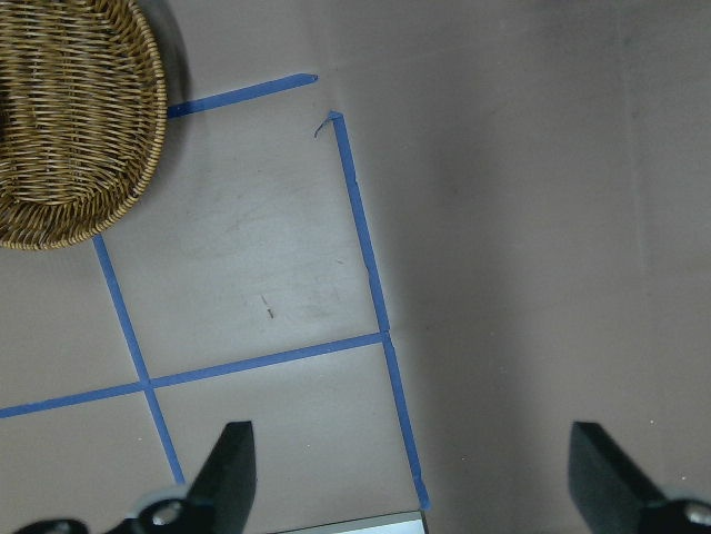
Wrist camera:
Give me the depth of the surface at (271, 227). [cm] 46.1 centimeters.
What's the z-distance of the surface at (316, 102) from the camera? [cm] 43.3 centimeters.
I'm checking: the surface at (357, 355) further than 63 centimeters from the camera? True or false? False.
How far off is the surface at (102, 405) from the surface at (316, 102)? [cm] 35.9 centimeters.
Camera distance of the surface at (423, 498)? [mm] 528 millimeters.
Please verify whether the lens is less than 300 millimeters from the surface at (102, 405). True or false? False.
